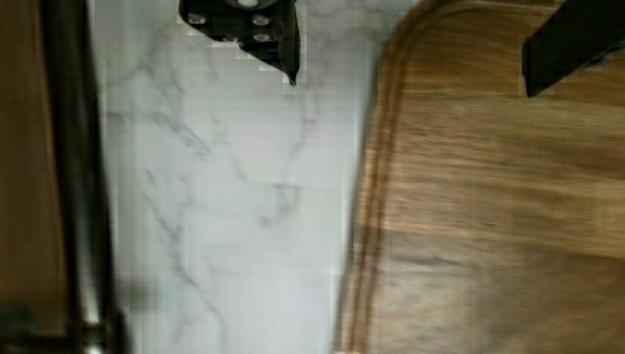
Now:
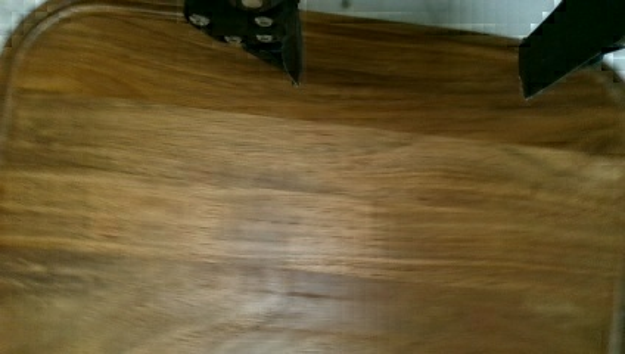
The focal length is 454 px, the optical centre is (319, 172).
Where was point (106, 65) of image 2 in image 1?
[482, 60]
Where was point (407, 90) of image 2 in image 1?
out of view
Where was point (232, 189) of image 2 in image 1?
[606, 181]
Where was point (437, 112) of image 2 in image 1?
out of view
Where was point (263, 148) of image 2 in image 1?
out of view
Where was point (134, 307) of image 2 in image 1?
[515, 294]
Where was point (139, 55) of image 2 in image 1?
[512, 49]
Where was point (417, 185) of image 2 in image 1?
out of view
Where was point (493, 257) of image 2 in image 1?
out of view
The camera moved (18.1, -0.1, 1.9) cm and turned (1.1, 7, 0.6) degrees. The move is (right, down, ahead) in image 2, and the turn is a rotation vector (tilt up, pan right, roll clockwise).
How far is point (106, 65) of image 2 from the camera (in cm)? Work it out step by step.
Match in image 1: (482, 60)
Lens distortion: small
Corrected for the turn = (482, 60) rotated by (-1.1, -7, -0.6) degrees = (420, 72)
Shift in x = 420 - 106 = 314 px
Pixels from centre = 420 - 319 = 101 px
Depth = (focal length * move right - pixels from centre * move ahead) / shift = (454 * 18.1 - 101 * 1.9) / 314 = (8217.4 - 191.9) / 314 = 8025.5 / 314 = 25.6 cm
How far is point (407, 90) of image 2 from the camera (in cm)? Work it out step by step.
Match in image 1: out of view, so can't triangulate
Depth by eye ≈ 27.4 cm
